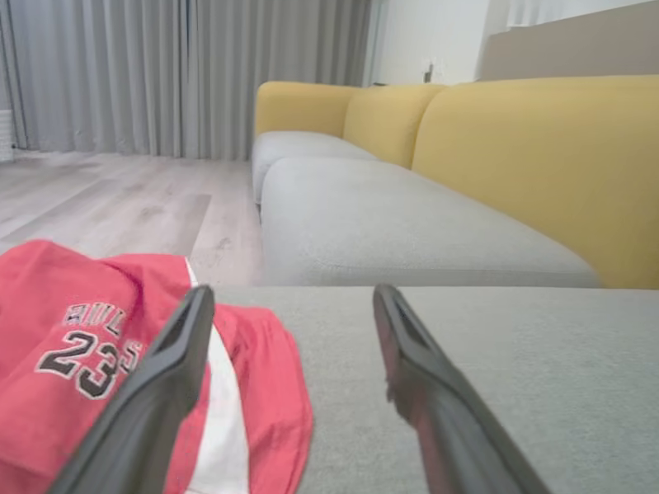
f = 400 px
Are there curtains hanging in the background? Yes, grey ones.
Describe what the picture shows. A gripper's two dark fingers reach over a grey surface with a red garment lying on it, in a room with a yellow and grey sofa and long curtains.
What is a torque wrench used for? It is used to tighten a bolt or nut to a set amount of turning force.
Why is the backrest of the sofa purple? The backrest of the sofa isn't purple; it is yellow.
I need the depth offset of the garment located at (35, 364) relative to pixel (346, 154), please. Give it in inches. around -64.1 inches
